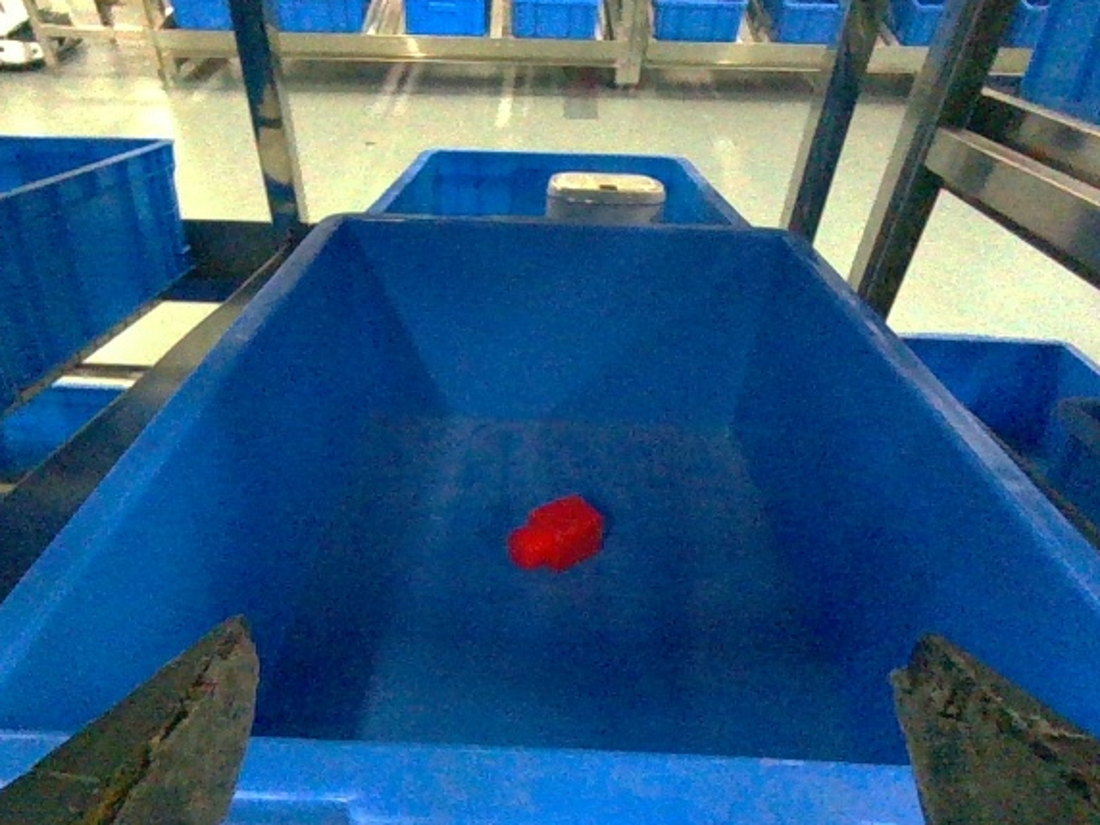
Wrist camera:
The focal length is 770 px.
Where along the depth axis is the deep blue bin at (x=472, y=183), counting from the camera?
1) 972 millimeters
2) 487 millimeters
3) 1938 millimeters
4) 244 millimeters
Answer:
1)
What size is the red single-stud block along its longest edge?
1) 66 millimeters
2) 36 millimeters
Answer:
1)
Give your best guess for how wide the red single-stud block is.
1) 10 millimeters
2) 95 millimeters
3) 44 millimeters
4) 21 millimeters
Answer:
3)
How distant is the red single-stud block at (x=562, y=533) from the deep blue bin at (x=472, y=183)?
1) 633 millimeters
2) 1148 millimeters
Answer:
1)
